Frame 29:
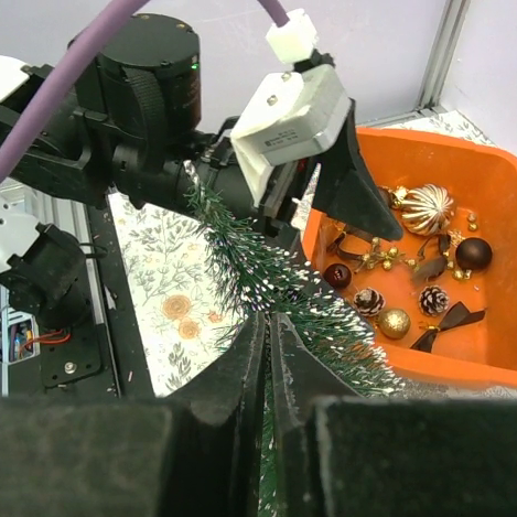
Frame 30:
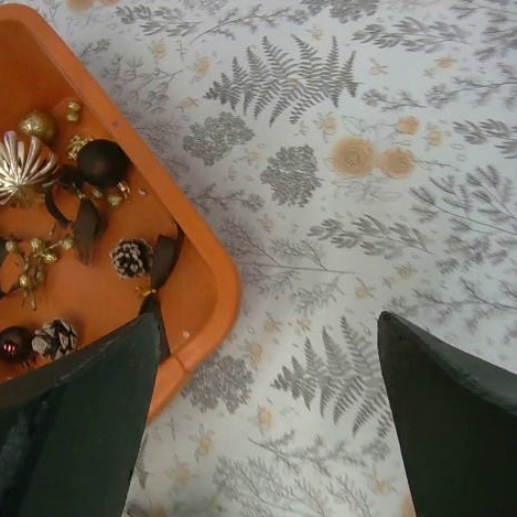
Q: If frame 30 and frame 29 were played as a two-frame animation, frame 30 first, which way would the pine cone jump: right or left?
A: right
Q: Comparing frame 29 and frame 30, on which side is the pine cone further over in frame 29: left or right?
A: right
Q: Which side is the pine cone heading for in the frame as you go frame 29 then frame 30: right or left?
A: left
